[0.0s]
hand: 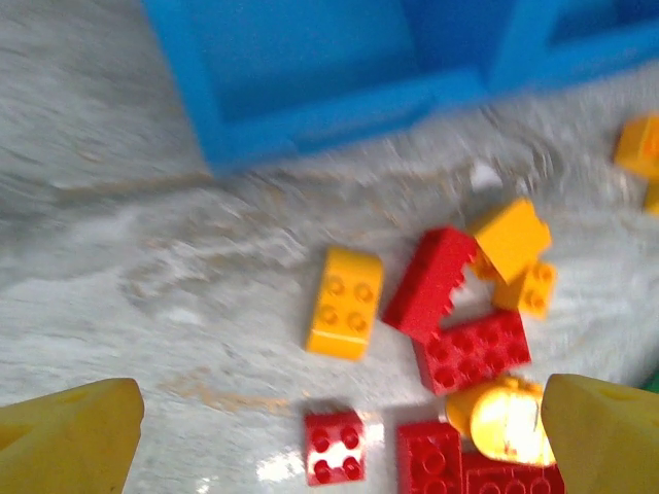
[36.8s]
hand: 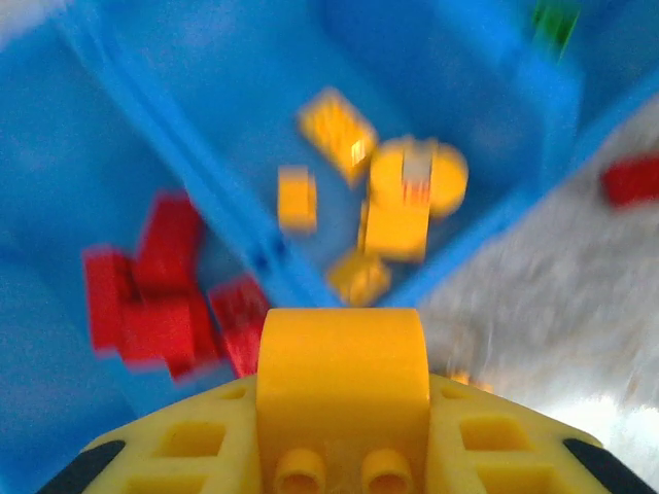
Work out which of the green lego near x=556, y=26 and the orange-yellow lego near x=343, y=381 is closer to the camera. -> orange-yellow lego
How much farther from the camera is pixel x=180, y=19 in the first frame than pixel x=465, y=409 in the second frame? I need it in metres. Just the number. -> 0.054
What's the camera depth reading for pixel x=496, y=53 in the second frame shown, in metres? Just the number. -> 0.192
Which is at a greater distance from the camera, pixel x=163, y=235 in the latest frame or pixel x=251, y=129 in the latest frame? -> pixel x=251, y=129 in the latest frame
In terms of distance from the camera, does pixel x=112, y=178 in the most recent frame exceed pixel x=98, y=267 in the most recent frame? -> yes
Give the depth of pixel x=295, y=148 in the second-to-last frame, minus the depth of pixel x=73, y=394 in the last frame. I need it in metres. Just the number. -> -0.044
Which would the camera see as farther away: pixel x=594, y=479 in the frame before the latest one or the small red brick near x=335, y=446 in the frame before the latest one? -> small red brick near x=335, y=446 in the frame before the latest one
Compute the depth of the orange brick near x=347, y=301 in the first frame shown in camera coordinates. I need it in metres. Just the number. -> 0.220
